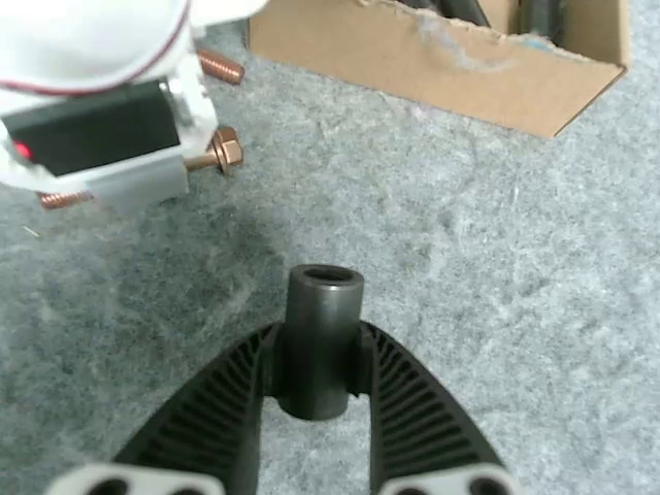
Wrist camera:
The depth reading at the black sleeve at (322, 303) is 11 cm.
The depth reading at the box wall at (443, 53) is 19 cm.
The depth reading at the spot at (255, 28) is 20 cm.
